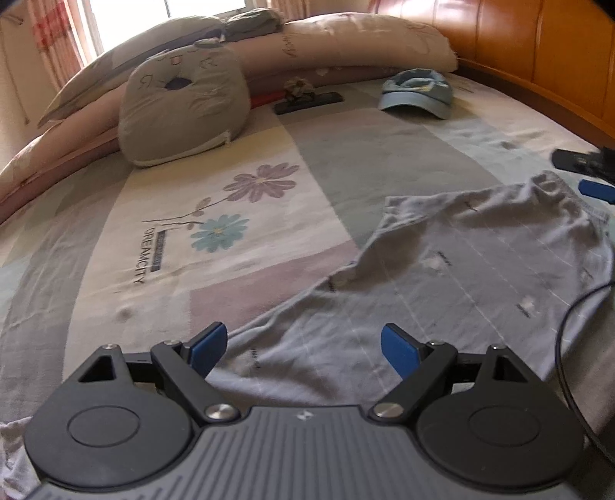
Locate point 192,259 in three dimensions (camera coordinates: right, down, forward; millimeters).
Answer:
(-125, 0, 304)

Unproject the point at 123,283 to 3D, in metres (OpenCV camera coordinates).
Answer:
(-0.214, 0.029, 0.290)

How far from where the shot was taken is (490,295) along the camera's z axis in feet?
0.687

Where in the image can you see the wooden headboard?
(538, 58)

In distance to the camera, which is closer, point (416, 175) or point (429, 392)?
point (429, 392)

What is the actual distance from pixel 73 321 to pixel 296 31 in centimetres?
83.6

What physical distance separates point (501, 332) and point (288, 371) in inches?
6.77

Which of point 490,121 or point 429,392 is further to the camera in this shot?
point 490,121

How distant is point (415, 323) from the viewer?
0.207 m

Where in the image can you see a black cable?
[559,346]

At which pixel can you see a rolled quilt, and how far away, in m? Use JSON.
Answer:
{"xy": [346, 42], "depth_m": 0.628}

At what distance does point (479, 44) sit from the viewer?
2.094 feet

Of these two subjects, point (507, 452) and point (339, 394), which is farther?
point (339, 394)

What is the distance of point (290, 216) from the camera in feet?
1.079

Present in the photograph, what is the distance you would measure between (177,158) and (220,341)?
489 millimetres

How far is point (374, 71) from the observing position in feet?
2.318

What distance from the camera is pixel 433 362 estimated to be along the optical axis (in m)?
0.083

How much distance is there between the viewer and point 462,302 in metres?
0.212

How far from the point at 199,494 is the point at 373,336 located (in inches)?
7.26

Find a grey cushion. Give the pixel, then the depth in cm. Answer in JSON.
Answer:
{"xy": [181, 112], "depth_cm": 48.7}

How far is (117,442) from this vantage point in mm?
43

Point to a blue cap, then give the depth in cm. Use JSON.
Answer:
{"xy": [417, 92], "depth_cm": 50.2}
